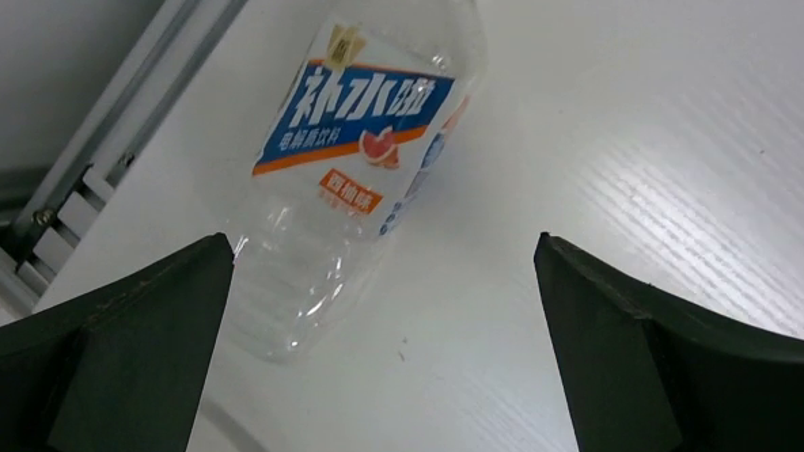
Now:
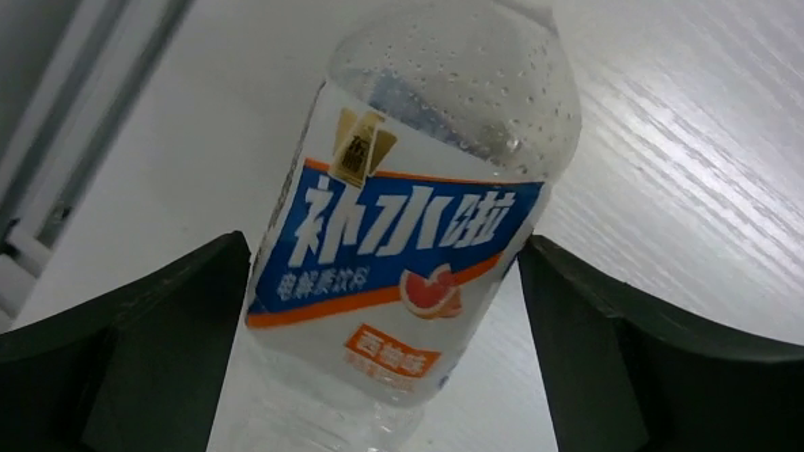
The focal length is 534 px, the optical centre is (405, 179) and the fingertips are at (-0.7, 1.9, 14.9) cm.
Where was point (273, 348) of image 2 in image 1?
[270, 187]
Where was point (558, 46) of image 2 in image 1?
[474, 8]
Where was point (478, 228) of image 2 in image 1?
[411, 103]
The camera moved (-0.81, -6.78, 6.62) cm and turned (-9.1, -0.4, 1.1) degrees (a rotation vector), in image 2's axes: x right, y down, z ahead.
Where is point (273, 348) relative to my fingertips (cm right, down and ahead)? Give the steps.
Match in image 1: (270, 187)
Lens distortion: small
Corrected for the turn = (270, 187) rotated by (9.1, 0.4, -1.1) degrees = (272, 104)
Parallax in y = 104 − 348 = -244 px
Pixels from centre = 104 − 179 = -75 px
Depth = (focal length × move down − pixels from centre × move ahead) ÷ parallax = (534 × (-6.78) − (-75) × 6.62) ÷ (-244) = (-3620.52 − (-496.5)) ÷ (-244) = -3124.02 ÷ (-244) = 12.8 cm
Right of the camera = (x − centre x) × depth ÷ focal length = (273 − 405) × 12.8 ÷ 534 = -3.2 cm
Down from the camera = (y − centre y) × depth ÷ focal length = (348 − 179) × 12.8 ÷ 534 = 4.1 cm
From the fingertips = (right, down, depth) − fingertips = (-3.2, 4.1, 12.8) − (-0.7, 1.9, 14.9) = (-2.5, 2.2, -2.1) cm
Would closing now pinch that exact spot? maybe
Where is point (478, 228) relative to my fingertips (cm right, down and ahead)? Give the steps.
Match in image 1: (411, 103)
Lens distortion: small
Corrected for the turn = (411, 103) rotated by (9.1, 0.4, -1.1) degrees = (413, 14)
Parallax in y = 14 − 228 = -214 px
Pixels from centre = 14 − 179 = -165 px
Depth = (focal length × move down − pixels from centre × move ahead) ÷ parallax = (534 × (-6.78) − (-165) × 6.62) ÷ (-214) = (-3620.52 − (-1092.3)) ÷ (-214) = -2528.22 ÷ (-214) = 11.8 cm
Right of the camera = (x − centre x) × depth ÷ focal length = (478 − 405) × 11.8 ÷ 534 = 1.6 cm
Down from the camera = (y − centre y) × depth ÷ focal length = (228 − 179) × 11.8 ÷ 534 = 1.1 cm
From the fingertips = (right, down, depth) − fingertips = (1.6, 1.1, 11.8) − (-0.7, 1.9, 14.9) = (2.3, -0.8, -3.1) cm
Would closing now pinch that exact spot? no
